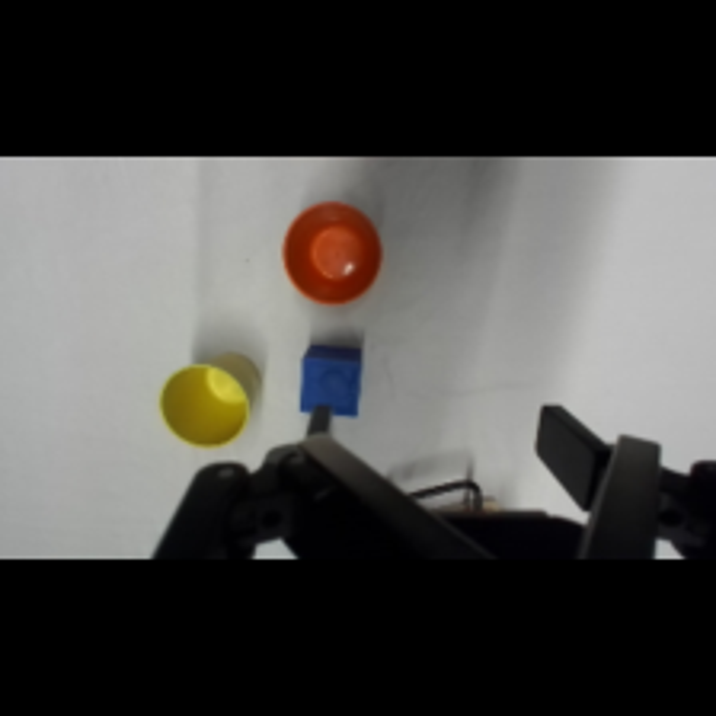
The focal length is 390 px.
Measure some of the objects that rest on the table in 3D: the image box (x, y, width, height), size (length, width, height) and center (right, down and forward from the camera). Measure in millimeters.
- blue block: [300, 345, 61, 74], [64, 57, 49], [-27, 20, 401] mm
- orange bowl: [284, 201, 100, 103], [83, 82, 59], [-21, -98, 366] mm
- yellow cup: [160, 355, 102, 93], [85, 78, 81], [-141, 35, 387] mm

